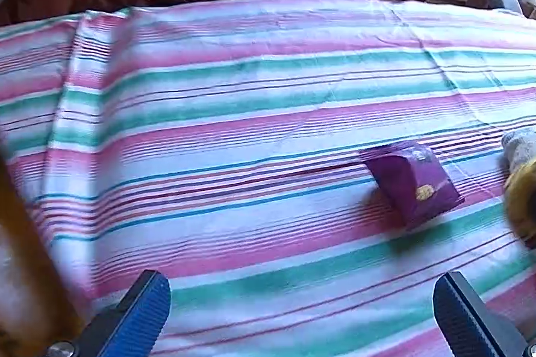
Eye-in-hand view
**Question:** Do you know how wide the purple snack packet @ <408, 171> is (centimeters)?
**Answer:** 4.2 centimeters

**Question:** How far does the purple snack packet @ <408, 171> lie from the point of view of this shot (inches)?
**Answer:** The depth is 8.9 inches.

